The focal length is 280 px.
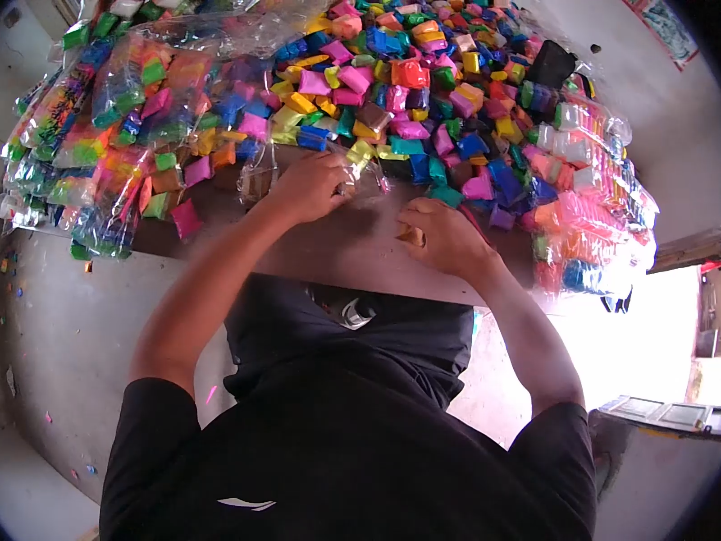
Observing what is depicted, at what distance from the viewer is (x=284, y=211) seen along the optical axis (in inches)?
13.70

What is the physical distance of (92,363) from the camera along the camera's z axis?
2.813ft

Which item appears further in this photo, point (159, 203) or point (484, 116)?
point (484, 116)

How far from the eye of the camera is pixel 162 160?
38.9 cm

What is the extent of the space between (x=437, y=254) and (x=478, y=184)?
0.225 m

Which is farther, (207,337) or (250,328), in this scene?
(250,328)

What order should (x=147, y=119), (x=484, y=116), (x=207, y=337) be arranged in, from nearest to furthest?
1. (x=207, y=337)
2. (x=147, y=119)
3. (x=484, y=116)

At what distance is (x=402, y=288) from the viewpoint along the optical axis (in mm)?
474

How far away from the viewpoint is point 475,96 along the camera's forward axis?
1.394 ft

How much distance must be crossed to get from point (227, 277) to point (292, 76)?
1.317 ft

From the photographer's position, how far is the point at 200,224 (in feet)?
1.478

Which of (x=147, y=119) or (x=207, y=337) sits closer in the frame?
(x=207, y=337)

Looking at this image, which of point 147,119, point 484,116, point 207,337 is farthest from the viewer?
point 484,116

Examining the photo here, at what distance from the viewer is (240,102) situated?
42.9 centimetres

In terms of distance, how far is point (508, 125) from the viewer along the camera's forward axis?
465 millimetres

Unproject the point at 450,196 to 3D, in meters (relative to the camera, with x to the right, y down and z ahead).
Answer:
(0.174, -0.139, 0.497)

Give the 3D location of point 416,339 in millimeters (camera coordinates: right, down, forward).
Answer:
(114, 138, 540)

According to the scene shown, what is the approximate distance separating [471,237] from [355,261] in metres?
0.204

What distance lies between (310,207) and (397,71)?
12.54 inches

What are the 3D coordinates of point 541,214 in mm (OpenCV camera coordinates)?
(358, -108, 451)

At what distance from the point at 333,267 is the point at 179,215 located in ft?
0.993

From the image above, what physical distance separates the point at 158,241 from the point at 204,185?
0.466 ft

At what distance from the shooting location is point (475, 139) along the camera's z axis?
0.472 metres
